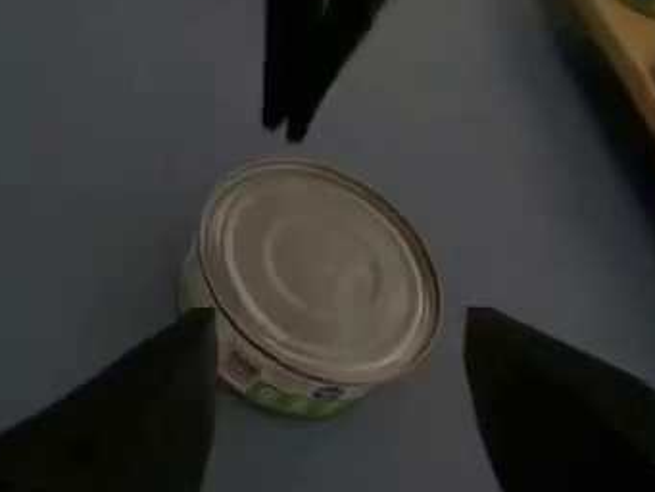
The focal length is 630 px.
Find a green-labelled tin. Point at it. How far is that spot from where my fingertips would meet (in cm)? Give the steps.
Where the fingertips would meet: at (342, 334), depth ≈ 10.9 cm
Green-labelled tin: at (314, 285), depth ≈ 17.9 cm
Forward = object depth - fingertip depth = 17.9 - 10.9 = 7.0 cm
Right of the fingertips ≈ -0.1 cm
Down from the fingertips ≈ -0.2 cm
Total distance = √(forward² + right² + down²) = √(7.0² + (-0.1)² + (-0.2)²) = 7.0 cm
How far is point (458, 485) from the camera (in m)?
0.210
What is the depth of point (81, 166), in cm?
23.0
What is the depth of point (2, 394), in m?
0.173
